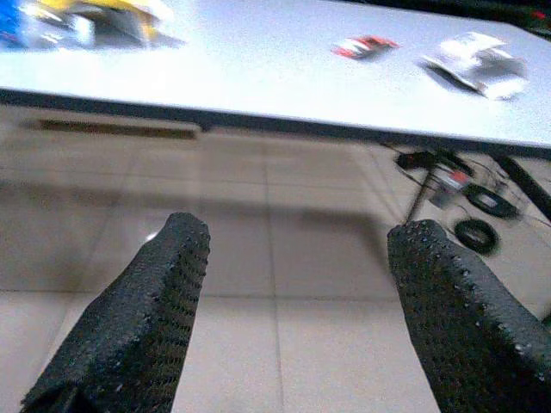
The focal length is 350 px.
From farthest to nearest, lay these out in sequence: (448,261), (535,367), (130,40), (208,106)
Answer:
(130,40) → (208,106) → (448,261) → (535,367)

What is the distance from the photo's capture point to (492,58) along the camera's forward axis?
1.476ft

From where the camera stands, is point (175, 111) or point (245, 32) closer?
point (175, 111)

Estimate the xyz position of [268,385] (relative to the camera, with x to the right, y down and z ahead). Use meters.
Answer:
(-0.018, 0.417, 0.799)

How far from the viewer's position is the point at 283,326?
35.89 inches

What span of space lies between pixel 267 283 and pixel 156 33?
71.1 cm

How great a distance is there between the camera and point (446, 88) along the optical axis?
1.409 feet

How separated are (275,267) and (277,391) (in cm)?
34.9

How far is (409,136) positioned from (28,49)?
416mm

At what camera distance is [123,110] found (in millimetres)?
329

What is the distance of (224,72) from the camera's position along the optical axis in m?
0.39

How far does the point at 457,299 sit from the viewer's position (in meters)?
0.07

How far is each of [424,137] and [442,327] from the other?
1.018 ft

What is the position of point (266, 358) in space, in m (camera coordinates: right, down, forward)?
(-0.024, 0.377, 0.848)

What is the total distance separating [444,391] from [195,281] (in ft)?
0.20

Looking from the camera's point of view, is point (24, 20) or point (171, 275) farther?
point (24, 20)

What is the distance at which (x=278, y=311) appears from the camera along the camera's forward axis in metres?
0.94

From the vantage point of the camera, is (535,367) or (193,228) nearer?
(535,367)

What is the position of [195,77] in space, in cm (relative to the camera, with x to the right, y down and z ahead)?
(-8.7, -13.6, 37.3)

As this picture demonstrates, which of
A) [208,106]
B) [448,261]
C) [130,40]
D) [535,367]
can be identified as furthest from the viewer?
[130,40]

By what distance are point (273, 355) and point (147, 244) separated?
855mm

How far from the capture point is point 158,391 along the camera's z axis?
6.7 centimetres

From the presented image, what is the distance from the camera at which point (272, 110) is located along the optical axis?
1.090ft
